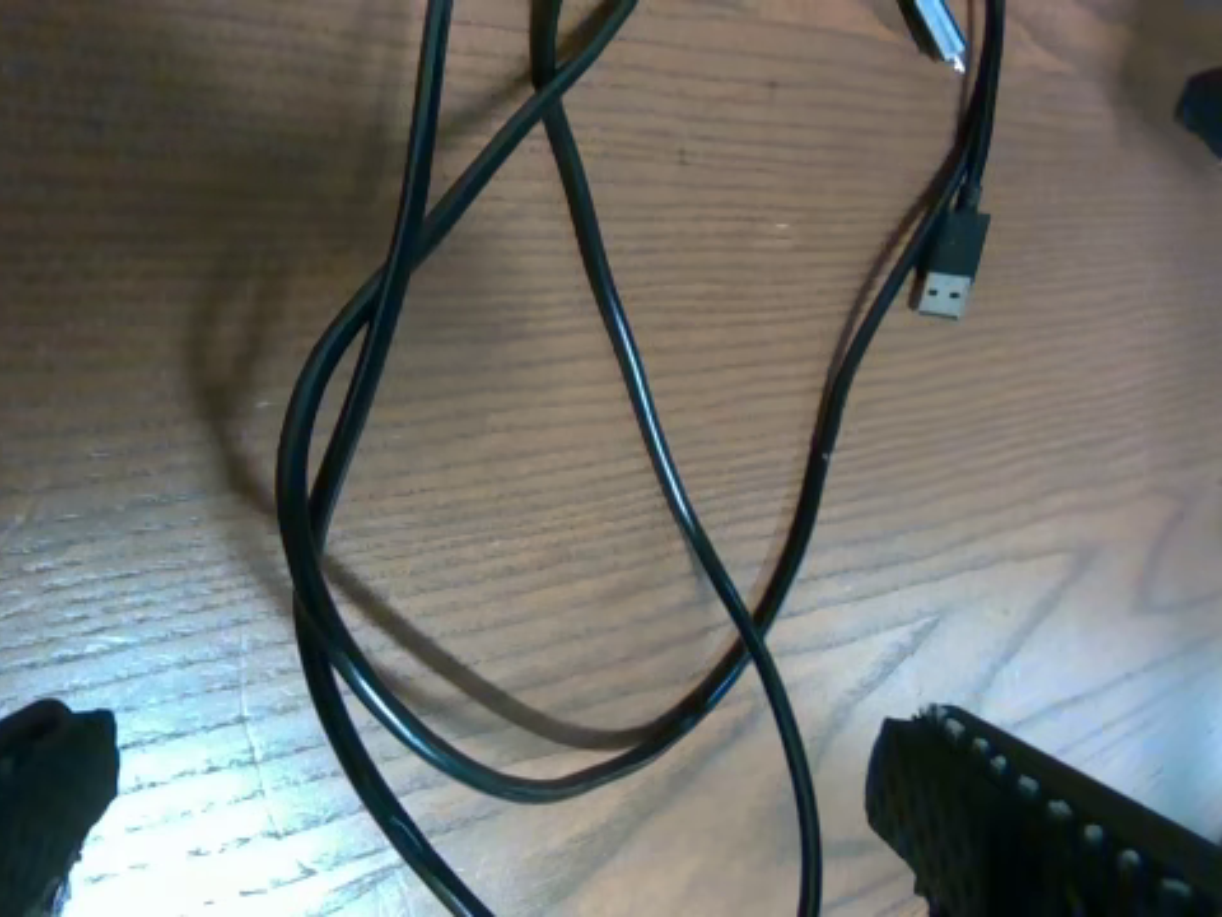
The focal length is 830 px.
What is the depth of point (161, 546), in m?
0.141
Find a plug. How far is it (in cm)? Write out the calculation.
Position in the image: (953, 255)
Endpoints: (934, 317), (966, 210)
Apparent size = √((966 - 934)² + (317 - 210)²) = 112 px
Physical size ≈ 3.3 cm
Depth = focal length × physical size / apparent size = 830 × 3.3 / 112 = 24.5 cm
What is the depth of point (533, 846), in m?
0.190
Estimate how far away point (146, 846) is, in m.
0.144
